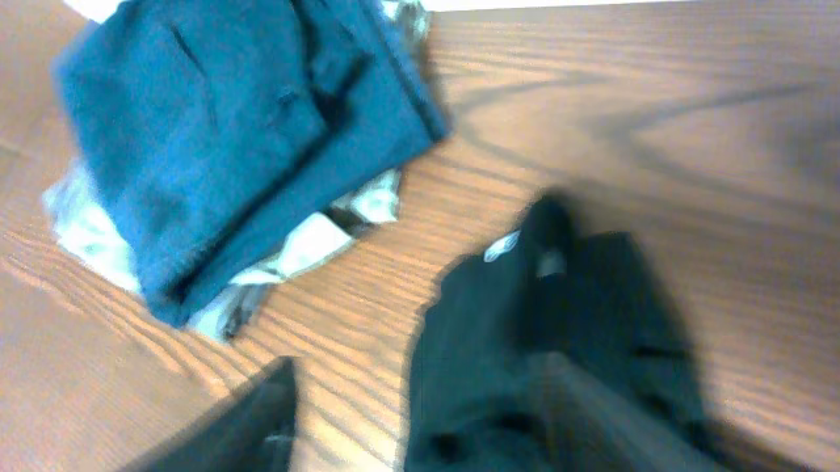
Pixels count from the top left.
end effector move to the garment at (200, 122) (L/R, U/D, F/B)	Left by 0.150 m, up by 0.020 m and forward by 0.223 m
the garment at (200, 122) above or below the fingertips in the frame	Above
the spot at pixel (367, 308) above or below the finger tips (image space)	Above
